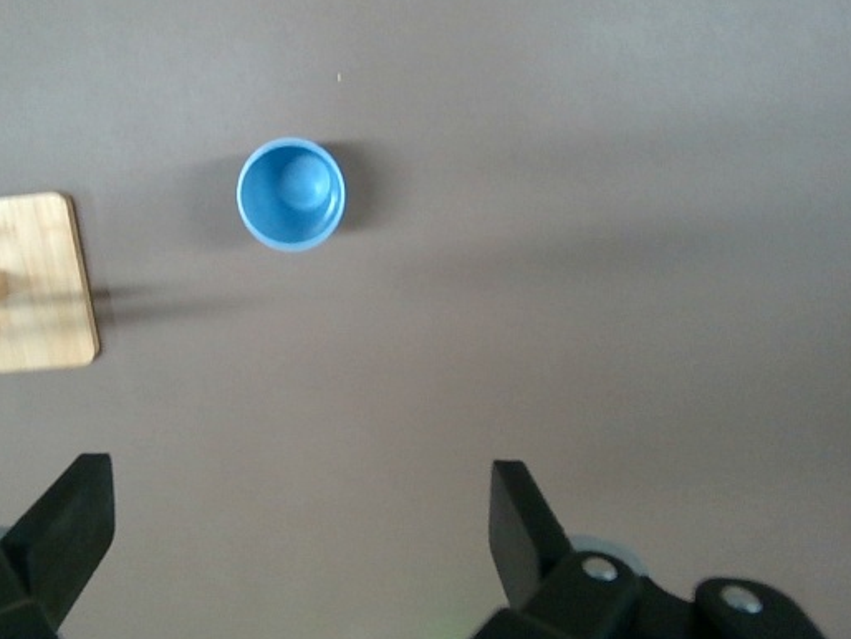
How should the TCP move vertically in its camera image, up or down, to point straight at the small light-blue cup at <292, 184>?
A. down B. up
B

How much left-right adjustment before the fingers are lined up with the small light-blue cup at <292, 184>?
A. left 3.4 centimeters B. right 3.4 centimeters
A

How far does the small light-blue cup at <292, 184> lie from the point of view of this shot?
A. 82.2 centimeters B. 37.9 centimeters C. 55.8 centimeters D. 121.2 centimeters
C

